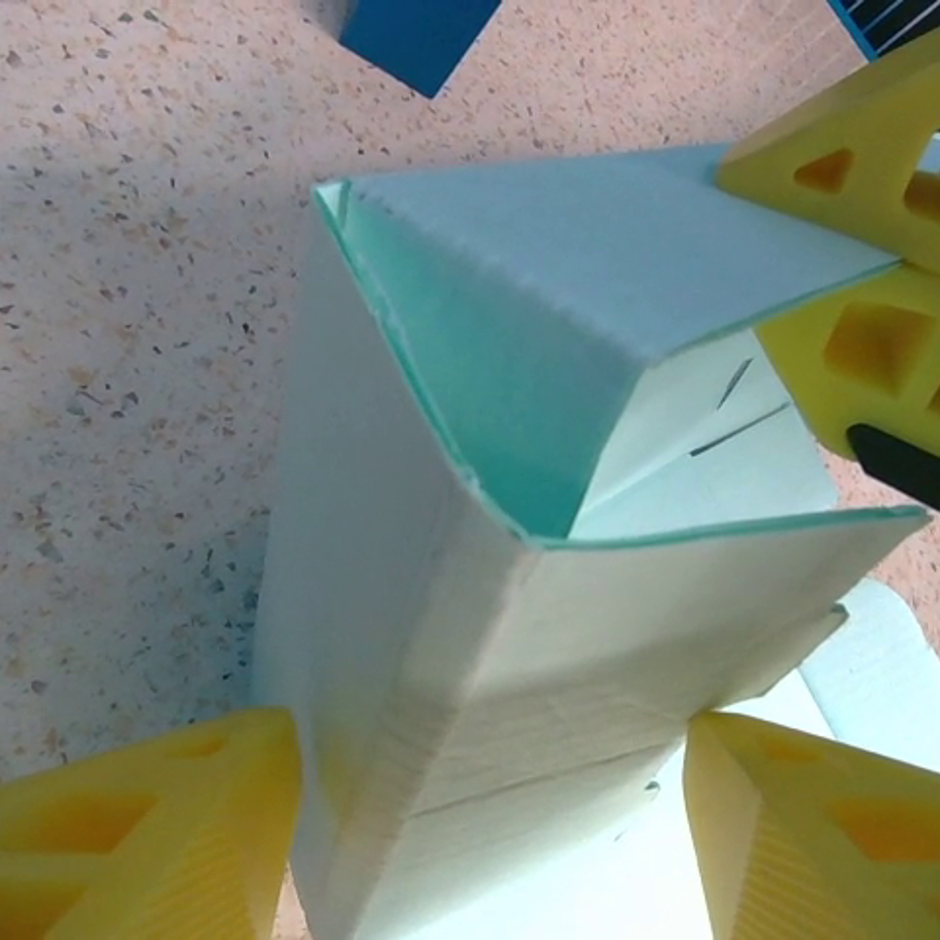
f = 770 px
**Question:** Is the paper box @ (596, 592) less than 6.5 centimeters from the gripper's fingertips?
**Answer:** yep

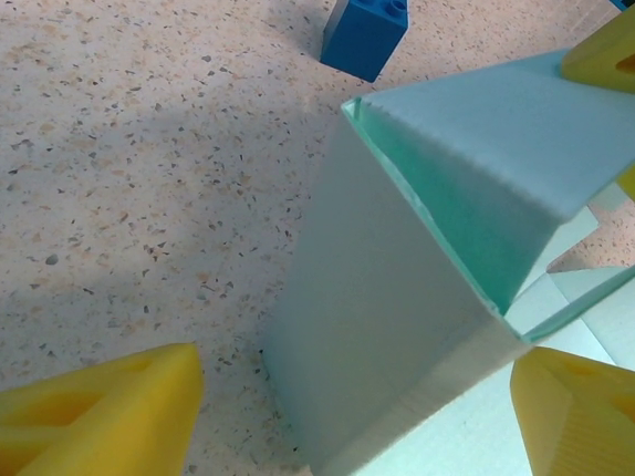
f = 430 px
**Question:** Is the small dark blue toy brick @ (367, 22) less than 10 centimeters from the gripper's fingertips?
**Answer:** nope

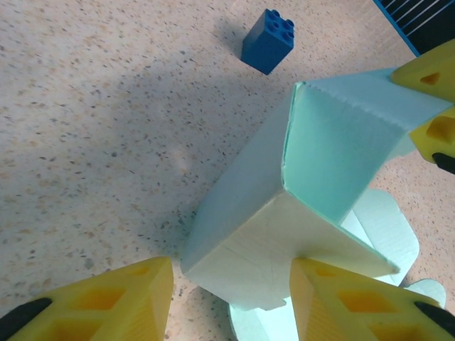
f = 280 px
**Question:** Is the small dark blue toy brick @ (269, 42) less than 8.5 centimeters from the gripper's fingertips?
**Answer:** nope

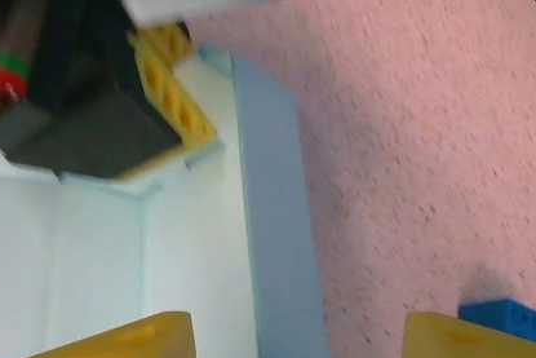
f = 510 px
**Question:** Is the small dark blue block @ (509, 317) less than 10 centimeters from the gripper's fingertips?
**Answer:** nope

